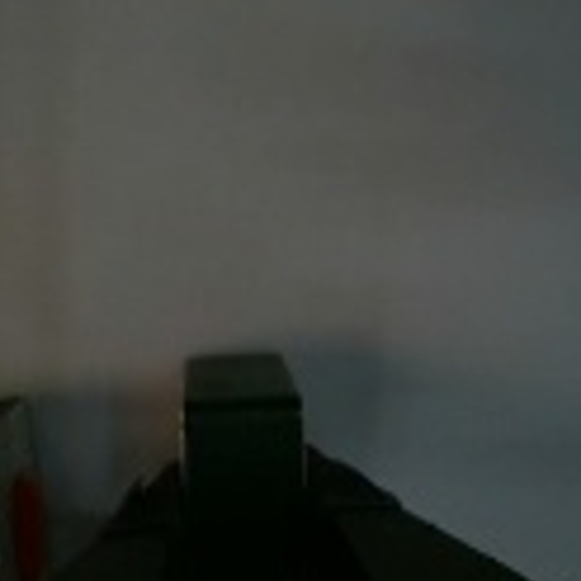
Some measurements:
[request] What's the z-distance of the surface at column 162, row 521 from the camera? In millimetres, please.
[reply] 112 mm.
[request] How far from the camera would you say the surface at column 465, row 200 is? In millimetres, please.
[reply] 166 mm.
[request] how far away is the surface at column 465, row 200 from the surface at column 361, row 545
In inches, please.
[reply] 3.2 in.
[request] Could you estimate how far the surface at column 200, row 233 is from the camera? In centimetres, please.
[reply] 16.0 cm.
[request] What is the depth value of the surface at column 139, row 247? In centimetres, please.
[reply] 15.8 cm.
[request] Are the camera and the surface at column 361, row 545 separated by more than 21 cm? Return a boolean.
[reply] False
